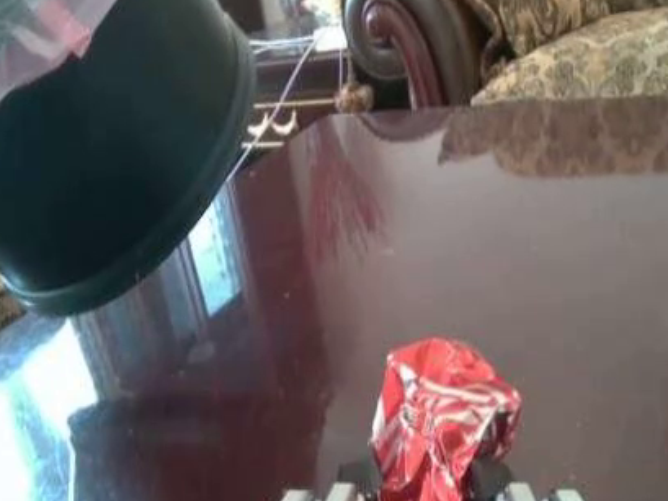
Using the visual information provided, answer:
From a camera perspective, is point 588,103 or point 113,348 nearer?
point 113,348

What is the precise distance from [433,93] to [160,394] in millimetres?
1014

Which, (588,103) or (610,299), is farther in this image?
(588,103)

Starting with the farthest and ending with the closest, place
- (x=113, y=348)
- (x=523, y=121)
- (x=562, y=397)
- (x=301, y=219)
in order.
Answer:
(x=523, y=121), (x=301, y=219), (x=113, y=348), (x=562, y=397)

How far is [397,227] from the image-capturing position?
48.9 cm

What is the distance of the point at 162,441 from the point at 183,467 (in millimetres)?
29

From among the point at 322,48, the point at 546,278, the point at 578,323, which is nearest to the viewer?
the point at 578,323

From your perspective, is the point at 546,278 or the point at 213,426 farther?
the point at 546,278

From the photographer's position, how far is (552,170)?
518 mm

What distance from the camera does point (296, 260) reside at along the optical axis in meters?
0.481

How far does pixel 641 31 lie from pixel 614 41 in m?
0.076

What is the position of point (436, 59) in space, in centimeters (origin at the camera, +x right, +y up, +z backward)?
(23.6, 32.4, -121.2)

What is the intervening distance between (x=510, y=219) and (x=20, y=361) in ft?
1.361

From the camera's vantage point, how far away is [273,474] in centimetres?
27.5

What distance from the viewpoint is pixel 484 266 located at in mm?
398

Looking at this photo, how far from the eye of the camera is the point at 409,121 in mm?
771

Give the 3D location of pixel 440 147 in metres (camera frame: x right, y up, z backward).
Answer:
(0.132, 0.095, -0.652)

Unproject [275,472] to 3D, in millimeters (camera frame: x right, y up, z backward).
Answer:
(-30, -87, -276)

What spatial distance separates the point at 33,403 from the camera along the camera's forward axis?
389 millimetres

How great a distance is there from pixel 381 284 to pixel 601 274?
0.523ft

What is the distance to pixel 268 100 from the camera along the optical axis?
1614mm

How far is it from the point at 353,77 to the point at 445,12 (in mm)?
280

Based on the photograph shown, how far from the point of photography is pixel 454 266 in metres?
0.408
